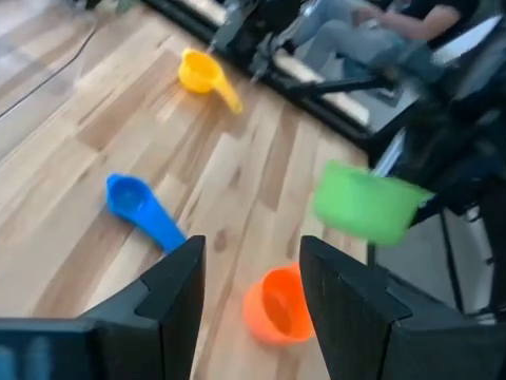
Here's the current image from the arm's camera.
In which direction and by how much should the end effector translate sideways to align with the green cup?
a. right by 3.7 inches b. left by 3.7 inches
a.
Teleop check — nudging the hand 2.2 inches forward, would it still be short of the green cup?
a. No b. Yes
b.
